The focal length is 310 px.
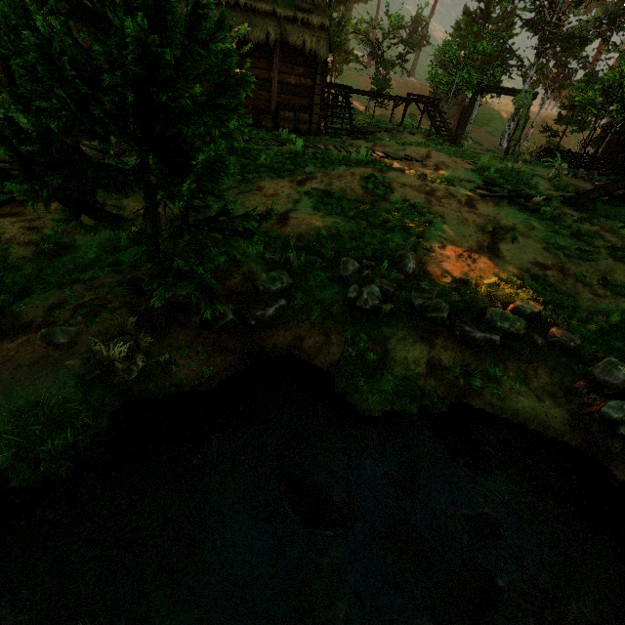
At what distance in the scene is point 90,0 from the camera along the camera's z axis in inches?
84.0

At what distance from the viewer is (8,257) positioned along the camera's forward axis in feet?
14.5

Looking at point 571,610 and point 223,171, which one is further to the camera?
point 571,610

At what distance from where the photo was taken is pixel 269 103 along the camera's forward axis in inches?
550

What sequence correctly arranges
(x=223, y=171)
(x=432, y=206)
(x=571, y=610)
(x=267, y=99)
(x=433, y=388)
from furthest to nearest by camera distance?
(x=267, y=99) > (x=432, y=206) > (x=433, y=388) > (x=571, y=610) > (x=223, y=171)

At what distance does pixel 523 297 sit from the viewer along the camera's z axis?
4922 millimetres

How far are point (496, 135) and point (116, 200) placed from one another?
4296 cm

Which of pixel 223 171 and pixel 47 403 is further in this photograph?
pixel 47 403

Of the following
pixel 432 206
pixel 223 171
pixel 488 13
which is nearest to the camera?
pixel 223 171

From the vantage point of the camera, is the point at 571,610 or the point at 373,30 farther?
the point at 373,30

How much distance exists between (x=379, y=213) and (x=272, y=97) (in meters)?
10.8

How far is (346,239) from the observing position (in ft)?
18.7

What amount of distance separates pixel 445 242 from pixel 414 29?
163 feet

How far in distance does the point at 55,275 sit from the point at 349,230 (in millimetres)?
4735

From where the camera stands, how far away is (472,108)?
20594 millimetres

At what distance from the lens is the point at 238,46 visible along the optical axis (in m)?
12.6

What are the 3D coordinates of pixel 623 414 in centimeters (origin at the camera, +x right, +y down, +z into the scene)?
(334, 110, 336)

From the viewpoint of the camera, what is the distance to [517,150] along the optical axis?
88.5 ft

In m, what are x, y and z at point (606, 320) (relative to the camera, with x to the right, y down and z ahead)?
(4.29, 0.12, 4.55)

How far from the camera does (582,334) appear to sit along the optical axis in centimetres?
452

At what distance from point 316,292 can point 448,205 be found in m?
4.99

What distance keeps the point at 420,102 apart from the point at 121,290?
22075 mm

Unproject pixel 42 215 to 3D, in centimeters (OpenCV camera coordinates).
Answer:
(-453, -163, 524)
